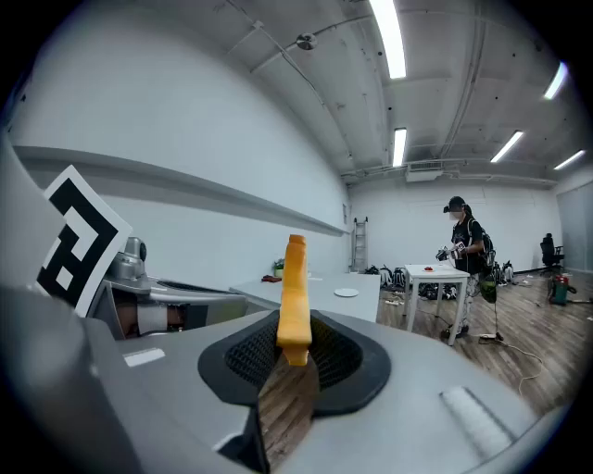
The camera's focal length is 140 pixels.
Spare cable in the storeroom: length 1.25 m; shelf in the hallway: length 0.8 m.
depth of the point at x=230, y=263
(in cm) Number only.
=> 96.9
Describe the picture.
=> A fisheye view from a gripper shows an orange object up close, white tables, and a person in dark clothes standing in a large white room with a wood-look floor.
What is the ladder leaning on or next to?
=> The white wall
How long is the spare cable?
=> The spare cable is 1.25 m long.
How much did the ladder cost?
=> Can't tell from the photo.
